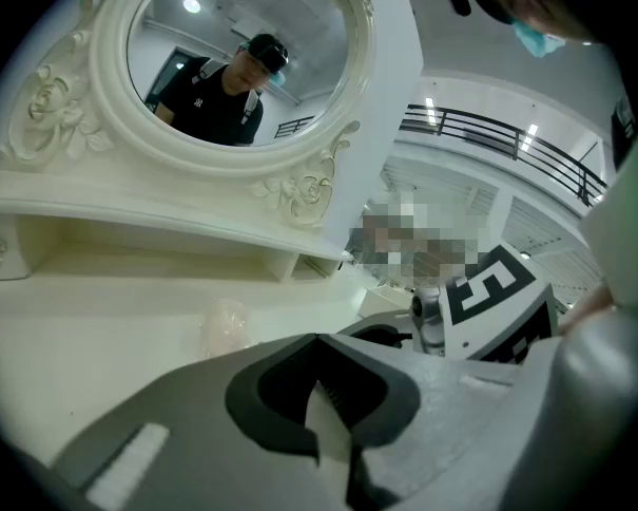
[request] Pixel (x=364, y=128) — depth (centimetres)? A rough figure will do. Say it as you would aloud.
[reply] forty-four centimetres
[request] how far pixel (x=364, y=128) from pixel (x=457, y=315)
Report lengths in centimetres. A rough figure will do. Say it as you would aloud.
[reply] sixty centimetres
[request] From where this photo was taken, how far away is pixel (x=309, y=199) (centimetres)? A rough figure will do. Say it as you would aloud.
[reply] thirty-five centimetres
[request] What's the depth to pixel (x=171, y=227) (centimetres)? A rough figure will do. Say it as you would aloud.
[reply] twelve centimetres
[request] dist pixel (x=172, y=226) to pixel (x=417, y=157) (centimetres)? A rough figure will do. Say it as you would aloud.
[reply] two hundred eighty-two centimetres
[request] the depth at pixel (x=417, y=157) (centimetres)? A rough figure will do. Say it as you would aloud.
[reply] one hundred ninety-five centimetres
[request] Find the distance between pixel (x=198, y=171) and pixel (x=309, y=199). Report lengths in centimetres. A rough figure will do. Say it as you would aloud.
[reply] twenty-two centimetres
